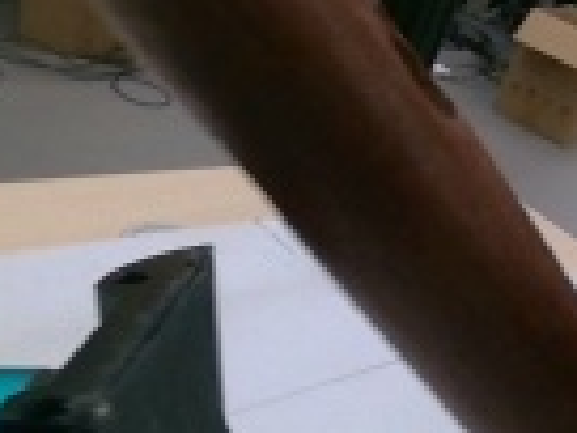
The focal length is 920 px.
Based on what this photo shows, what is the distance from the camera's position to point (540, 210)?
246.7cm

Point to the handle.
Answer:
[447, 227]

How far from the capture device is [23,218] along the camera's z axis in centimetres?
48.8

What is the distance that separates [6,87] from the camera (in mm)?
2078

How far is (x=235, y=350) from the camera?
0.429 meters

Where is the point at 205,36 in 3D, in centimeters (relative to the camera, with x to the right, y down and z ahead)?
(-0.5, -1.1, 6.1)

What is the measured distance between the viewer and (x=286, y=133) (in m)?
0.064

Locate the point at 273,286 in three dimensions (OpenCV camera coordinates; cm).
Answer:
(-0.6, 3.7, 48.7)

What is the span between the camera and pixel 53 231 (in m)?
0.481

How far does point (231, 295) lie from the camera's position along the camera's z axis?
467 mm

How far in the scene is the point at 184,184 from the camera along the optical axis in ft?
1.906
